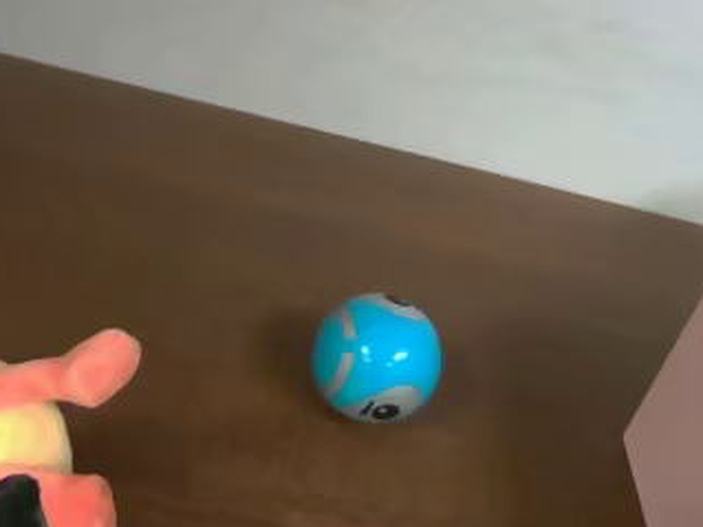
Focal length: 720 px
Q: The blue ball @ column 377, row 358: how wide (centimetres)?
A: 5.6
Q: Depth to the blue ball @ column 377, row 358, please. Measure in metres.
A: 0.310
